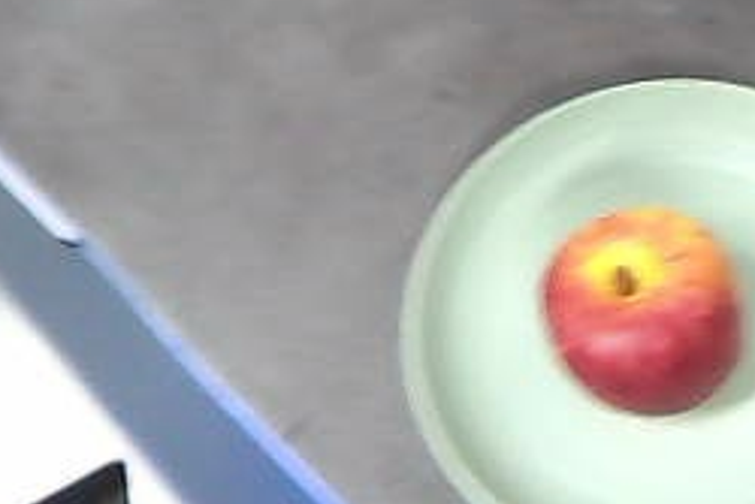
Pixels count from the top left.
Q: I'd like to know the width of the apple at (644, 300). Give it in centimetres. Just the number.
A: 6.7
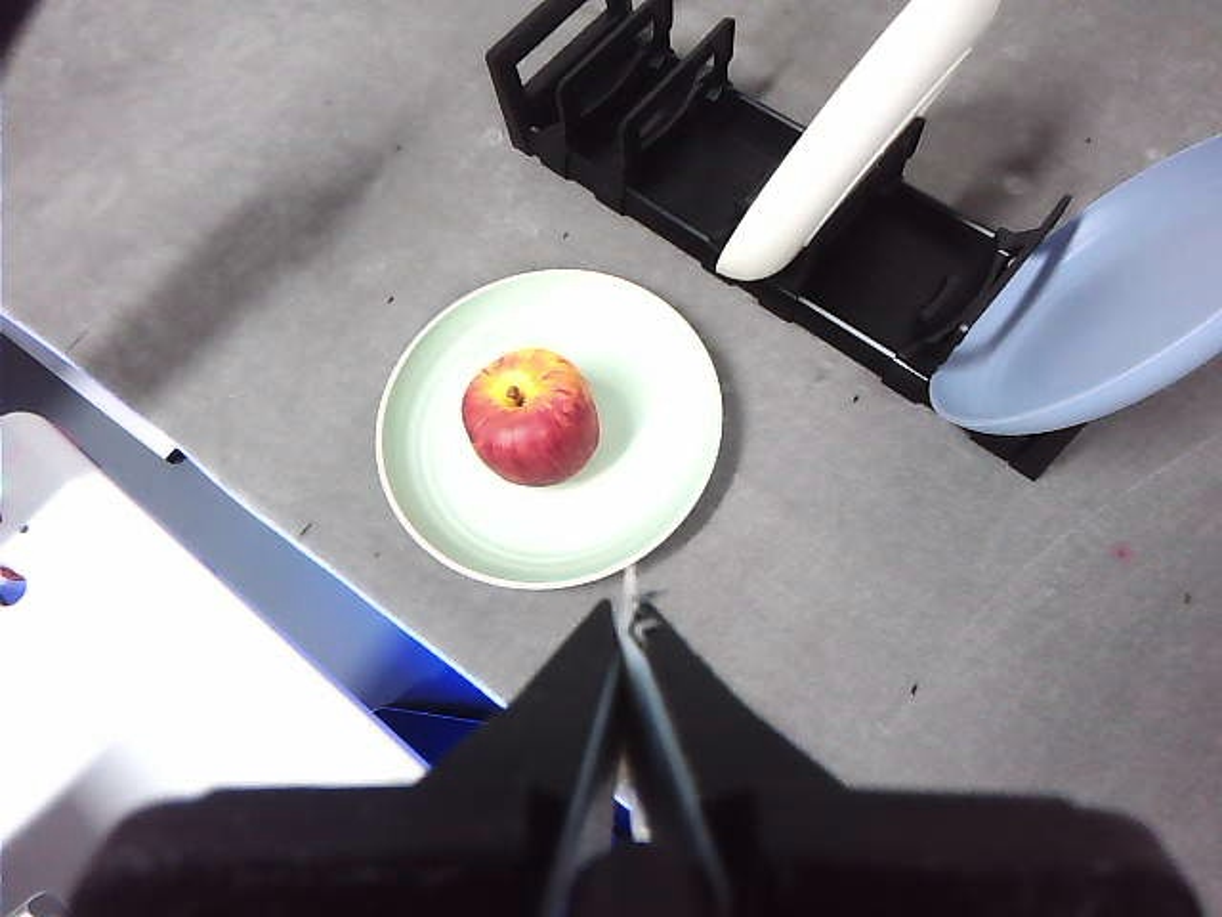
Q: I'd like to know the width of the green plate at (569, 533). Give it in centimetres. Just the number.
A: 19.8
